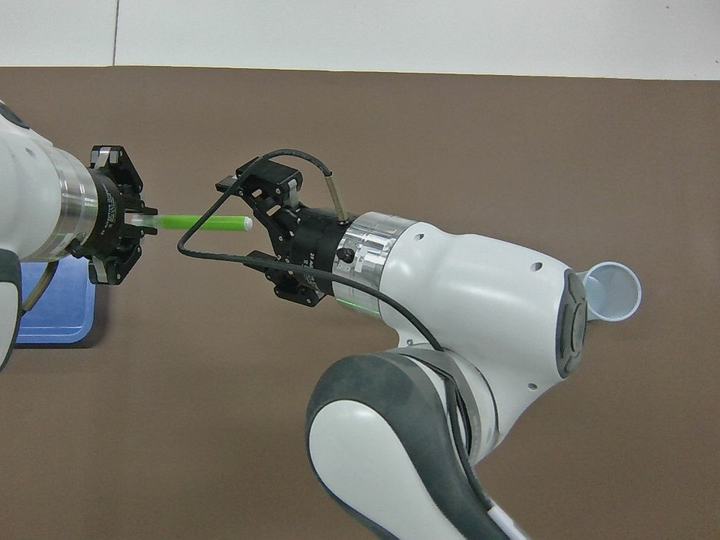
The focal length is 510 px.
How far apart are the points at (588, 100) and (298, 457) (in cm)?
80.9
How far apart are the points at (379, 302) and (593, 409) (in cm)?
64.7
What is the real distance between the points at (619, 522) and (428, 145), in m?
0.70
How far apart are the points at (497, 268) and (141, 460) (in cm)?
70.9
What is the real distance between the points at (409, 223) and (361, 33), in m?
0.67
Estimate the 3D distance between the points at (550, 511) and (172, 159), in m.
0.86
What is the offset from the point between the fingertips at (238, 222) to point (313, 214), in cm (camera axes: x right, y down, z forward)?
8.3, 0.3, -9.8
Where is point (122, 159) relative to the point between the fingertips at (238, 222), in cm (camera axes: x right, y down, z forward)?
-9.9, -5.4, -6.1
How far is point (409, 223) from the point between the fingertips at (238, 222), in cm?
21.9
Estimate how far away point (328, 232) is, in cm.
43.0
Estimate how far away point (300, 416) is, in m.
0.85
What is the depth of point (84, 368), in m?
0.85
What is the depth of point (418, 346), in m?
0.37
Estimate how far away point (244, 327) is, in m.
0.86
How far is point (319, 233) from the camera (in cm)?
43.4
